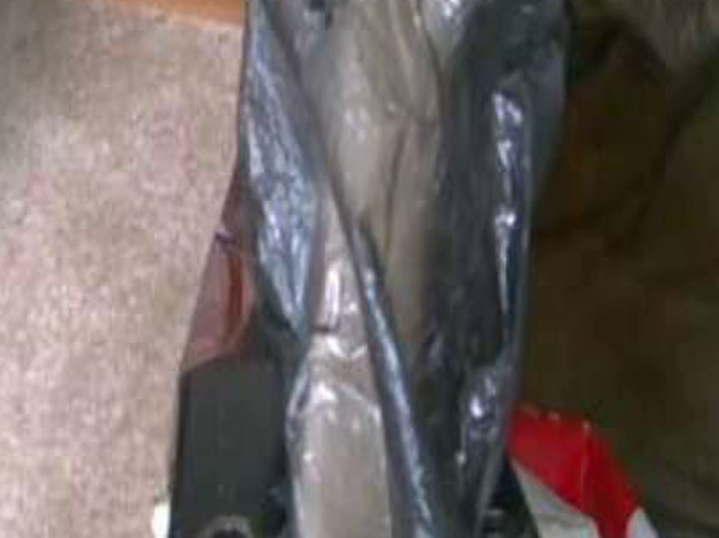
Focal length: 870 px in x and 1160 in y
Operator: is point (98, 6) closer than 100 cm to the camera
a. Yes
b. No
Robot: a
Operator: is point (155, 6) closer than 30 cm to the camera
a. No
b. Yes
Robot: a
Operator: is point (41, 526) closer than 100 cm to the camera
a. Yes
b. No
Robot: a
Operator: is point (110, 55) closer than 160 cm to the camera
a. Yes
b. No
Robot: a
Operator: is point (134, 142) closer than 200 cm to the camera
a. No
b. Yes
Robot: b
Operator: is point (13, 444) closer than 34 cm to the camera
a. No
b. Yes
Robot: a
